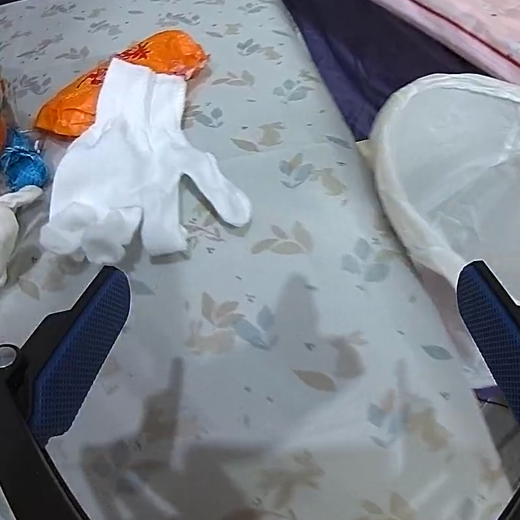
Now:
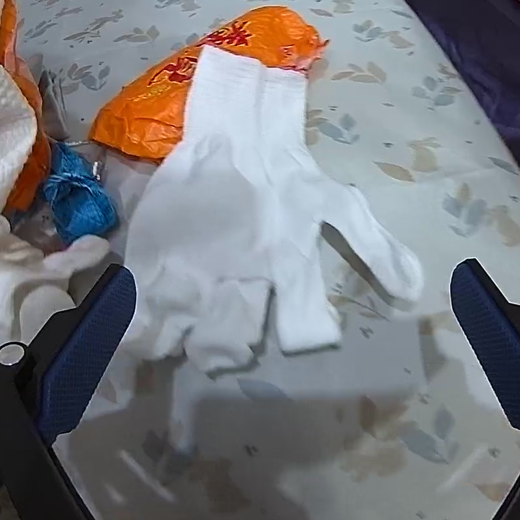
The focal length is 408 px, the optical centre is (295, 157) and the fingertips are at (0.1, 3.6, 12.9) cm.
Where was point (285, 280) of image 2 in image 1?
[149, 205]
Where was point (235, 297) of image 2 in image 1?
[118, 218]
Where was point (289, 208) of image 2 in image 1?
[161, 165]
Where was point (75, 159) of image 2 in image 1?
[22, 139]
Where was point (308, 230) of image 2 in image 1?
[172, 178]
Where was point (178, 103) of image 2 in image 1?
[93, 98]
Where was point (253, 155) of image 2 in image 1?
[141, 132]
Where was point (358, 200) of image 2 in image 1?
[209, 160]
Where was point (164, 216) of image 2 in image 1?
[78, 170]
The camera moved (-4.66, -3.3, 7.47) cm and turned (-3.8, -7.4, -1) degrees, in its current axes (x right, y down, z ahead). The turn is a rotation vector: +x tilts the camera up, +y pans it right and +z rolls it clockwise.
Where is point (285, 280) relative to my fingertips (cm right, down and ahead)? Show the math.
Match in image 1: (149, 205)
Lens distortion: small
With the camera's turn undone = (149, 205) rotated by (3.8, 7.4, 1) degrees = (206, 174)
Shift in y = 174 - 280 = -106 px
Pixels from centre = 174 - 157 = 17 px
Depth = (focal length × move down - pixels from centre × move ahead) / shift = (408 × (-3.3) - 17 × 7.47) / (-106) = (-1346.4 - 126.99) / (-106) = -1473.39 / (-106) = 13.9 cm
Right of the camera ≈ -0.3 cm
Down from the camera ≈ 4.4 cm
From the fingertips = (right, down, depth) - fingertips = (-0.3, 4.4, 13.9) - (0.1, 3.6, 12.9) = (-0.4, 0.8, 1.0) cm
Between the fingers? maybe
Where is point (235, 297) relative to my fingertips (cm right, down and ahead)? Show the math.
Match in image 1: (118, 218)
Lens distortion: large, but it has little effect on this depth
With the camera's turn undone = (118, 218) rotated by (3.8, 7.4, 1) degrees = (178, 186)
Shift in y = 186 - 297 = -111 px
Pixels from centre = 186 - 157 = 29 px
Depth = (focal length × move down - pixels from centre × move ahead) / shift = (408 × (-3.3) - 29 × 7.47) / (-111) = (-1346.4 - 216.63) / (-111) = -1563.03 / (-111) = 14.1 cm
Right of the camera ≈ -2.2 cm
Down from the camera ≈ 5.1 cm
From the fingertips = (right, down, depth) - fingertips = (-2.2, 5.1, 14.1) - (0.1, 3.6, 12.9) = (-2.3, 1.5, 1.2) cm
Between the fingers? maybe
